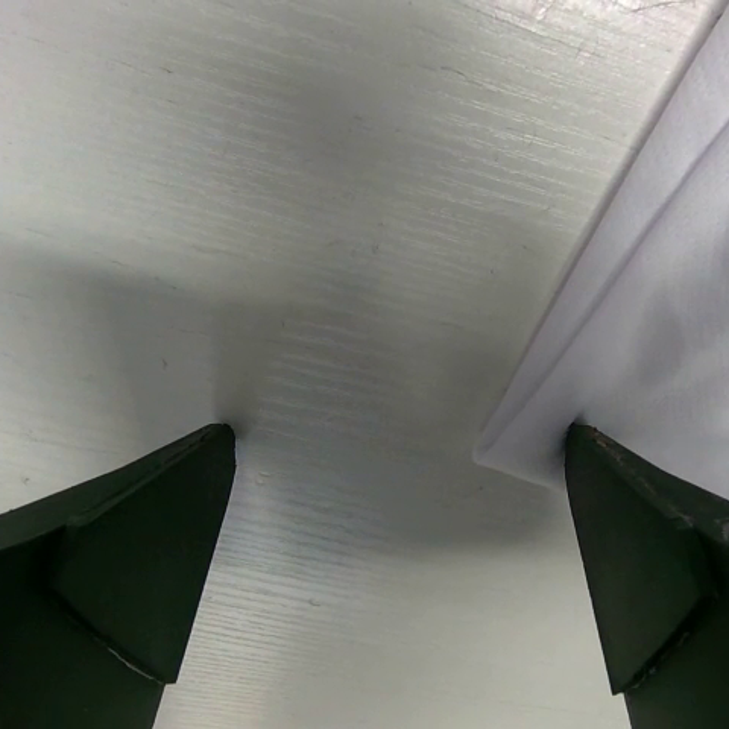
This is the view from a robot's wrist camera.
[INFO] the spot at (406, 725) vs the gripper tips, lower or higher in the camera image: lower
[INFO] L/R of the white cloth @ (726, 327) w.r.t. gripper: right
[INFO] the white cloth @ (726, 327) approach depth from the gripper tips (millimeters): 13
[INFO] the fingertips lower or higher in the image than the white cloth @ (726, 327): lower
